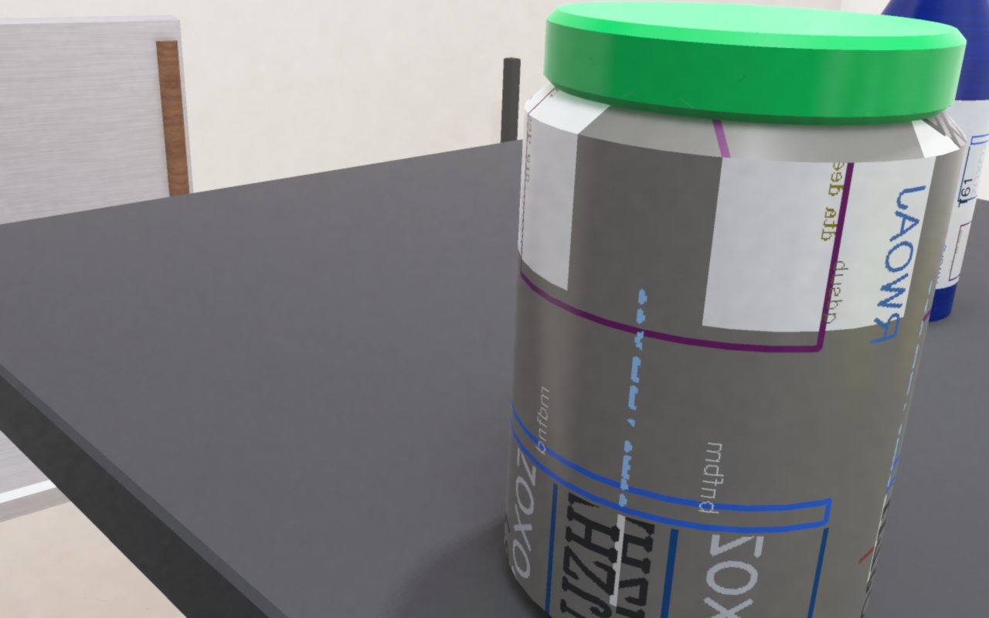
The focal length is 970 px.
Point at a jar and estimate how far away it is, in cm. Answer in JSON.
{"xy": [722, 303], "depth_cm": 17.2}
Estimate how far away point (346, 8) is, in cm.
271.0
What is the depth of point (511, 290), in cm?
42.8
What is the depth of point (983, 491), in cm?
28.3
